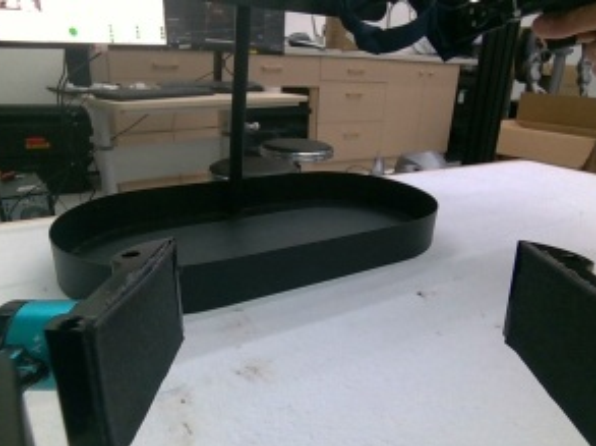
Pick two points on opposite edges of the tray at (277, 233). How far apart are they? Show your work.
True size ≈ 26.1 cm
Edge pixels: (55, 264), (435, 219)
Size in pixels = √((435 - 55)² + (264 - 219)²) = 383 px
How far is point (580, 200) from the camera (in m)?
0.514
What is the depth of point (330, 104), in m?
2.298
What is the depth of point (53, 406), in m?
0.185
